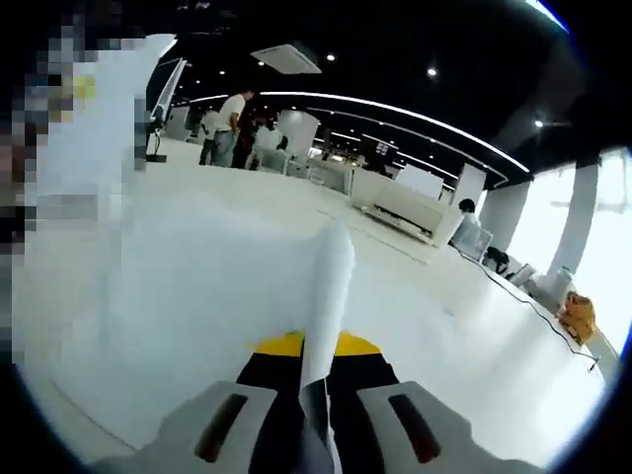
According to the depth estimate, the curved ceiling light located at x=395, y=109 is 335.4 cm from the camera.
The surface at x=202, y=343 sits 8.8 cm from the camera.
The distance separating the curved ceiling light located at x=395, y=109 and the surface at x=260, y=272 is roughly 445.9 cm.
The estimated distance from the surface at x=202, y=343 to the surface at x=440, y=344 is 19.3 cm.
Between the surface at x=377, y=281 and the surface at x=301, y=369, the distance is 18.0 cm.
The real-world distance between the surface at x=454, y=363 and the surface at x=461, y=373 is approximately 1.3 cm.
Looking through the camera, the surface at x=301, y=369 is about 7.4 cm away.
